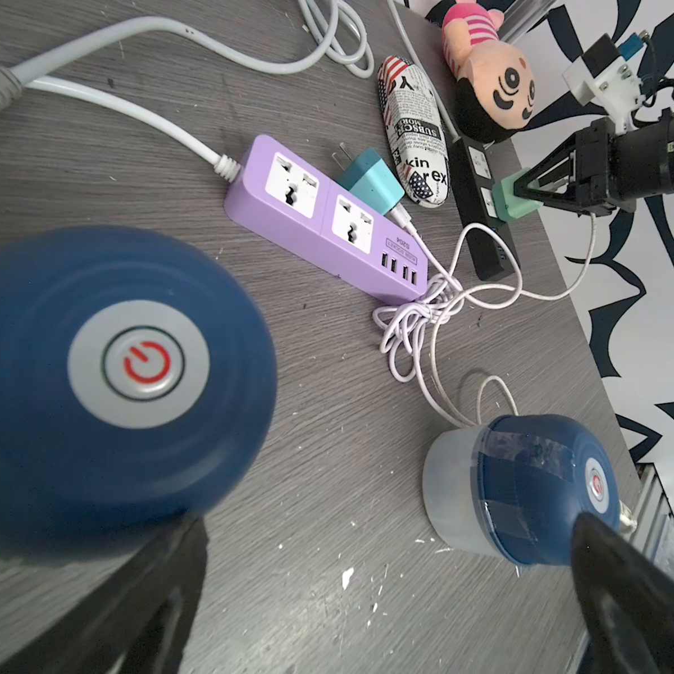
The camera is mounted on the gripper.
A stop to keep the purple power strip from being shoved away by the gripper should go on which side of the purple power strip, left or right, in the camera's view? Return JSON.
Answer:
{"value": "left"}
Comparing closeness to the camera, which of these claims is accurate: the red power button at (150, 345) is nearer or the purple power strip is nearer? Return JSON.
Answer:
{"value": "the red power button is nearer"}
